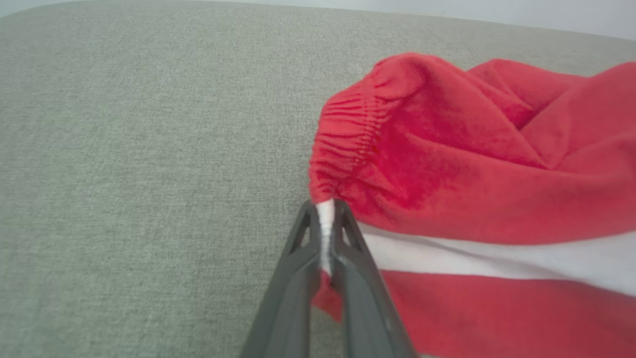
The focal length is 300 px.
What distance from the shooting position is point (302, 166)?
149mm

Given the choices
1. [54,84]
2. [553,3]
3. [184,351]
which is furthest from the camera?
[553,3]

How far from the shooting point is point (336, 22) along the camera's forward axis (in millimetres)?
269

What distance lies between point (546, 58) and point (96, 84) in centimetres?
35.3

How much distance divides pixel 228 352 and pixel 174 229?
0.056 m

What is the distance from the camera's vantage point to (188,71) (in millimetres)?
197

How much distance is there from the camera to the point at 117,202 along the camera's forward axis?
5.12 inches

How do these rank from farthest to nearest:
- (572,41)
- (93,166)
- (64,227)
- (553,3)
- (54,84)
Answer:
(553,3)
(572,41)
(54,84)
(93,166)
(64,227)

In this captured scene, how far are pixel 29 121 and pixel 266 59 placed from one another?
147 mm

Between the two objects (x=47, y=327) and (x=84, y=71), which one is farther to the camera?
(x=84, y=71)

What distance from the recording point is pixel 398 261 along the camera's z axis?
4.68 inches

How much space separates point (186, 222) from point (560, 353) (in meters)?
0.161

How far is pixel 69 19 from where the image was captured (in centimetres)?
25.3

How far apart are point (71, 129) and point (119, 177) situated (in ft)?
0.169

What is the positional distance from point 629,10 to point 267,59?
2.228 ft

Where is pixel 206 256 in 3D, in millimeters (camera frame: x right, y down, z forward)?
(-46, 31, 117)

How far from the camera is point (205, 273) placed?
113 mm

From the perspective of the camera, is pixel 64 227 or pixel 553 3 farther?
pixel 553 3

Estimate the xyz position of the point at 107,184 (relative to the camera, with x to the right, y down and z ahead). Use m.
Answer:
(-0.099, 0.002, 0.135)

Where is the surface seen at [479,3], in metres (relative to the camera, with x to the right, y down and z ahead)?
(0.263, -0.286, 0.488)

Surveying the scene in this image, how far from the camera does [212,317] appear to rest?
0.343 ft

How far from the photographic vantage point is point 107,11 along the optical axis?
10.49 inches

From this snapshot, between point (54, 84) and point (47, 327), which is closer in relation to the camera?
point (47, 327)
